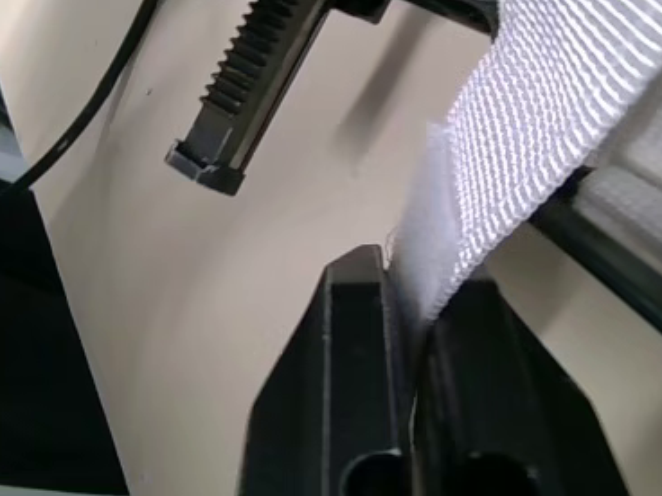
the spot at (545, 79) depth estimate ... 6.7 cm
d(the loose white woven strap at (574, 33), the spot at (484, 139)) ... 1.4 cm
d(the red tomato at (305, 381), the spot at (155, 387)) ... Can't see any red tomato
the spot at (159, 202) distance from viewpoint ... 20.5 cm
